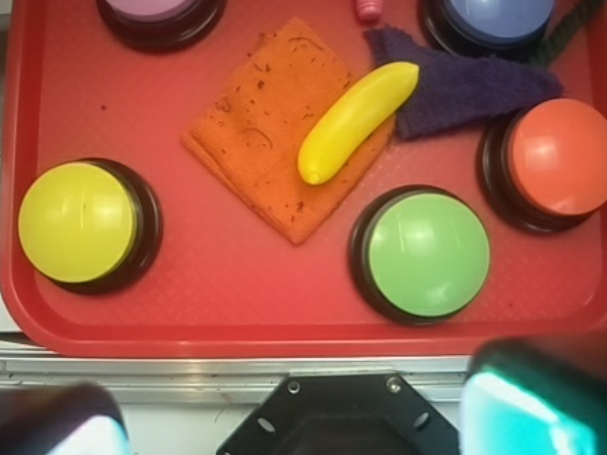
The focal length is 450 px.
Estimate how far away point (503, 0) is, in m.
0.265
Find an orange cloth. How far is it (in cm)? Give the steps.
Pixel: (264, 142)
Edges: (235, 193), (347, 69)
Apparent size = sqrt((347 - 235)^2 + (193 - 69)^2) = 167 px
True size: about 10.2 cm
Depth = focal length * true size / apparent size = 450 * 10.2 / 167 = 27.5 cm
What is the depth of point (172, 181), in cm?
28.4
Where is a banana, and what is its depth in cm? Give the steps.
Pixel: (356, 123)
Edges: (299, 174), (408, 63)
Apparent size = sqrt((408 - 299)^2 + (174 - 63)^2) = 156 px
True size: about 8.7 cm
Depth = focal length * true size / apparent size = 450 * 8.7 / 156 = 25.1 cm
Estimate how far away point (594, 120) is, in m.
0.263
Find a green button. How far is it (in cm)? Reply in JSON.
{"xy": [421, 252], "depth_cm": 25.3}
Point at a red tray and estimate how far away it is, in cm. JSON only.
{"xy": [37, 313], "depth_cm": 27.0}
